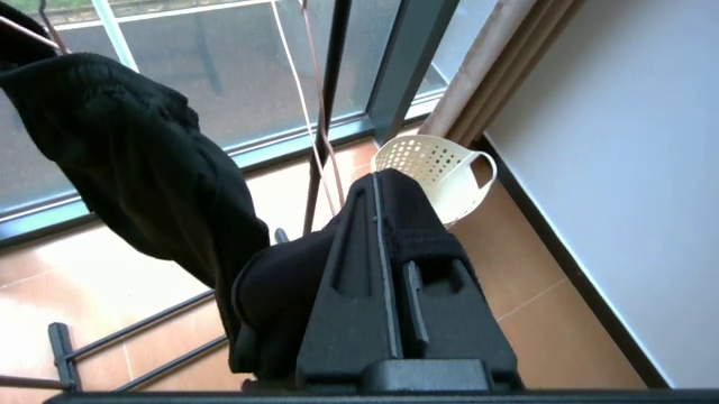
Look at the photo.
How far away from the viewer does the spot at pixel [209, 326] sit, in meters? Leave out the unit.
1.202

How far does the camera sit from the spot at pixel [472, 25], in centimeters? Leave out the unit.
142.9

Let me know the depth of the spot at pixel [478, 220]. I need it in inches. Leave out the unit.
61.7

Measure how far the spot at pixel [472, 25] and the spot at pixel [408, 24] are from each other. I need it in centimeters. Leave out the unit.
40.4

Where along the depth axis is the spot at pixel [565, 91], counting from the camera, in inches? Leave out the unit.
50.3

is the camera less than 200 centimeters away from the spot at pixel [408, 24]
Yes

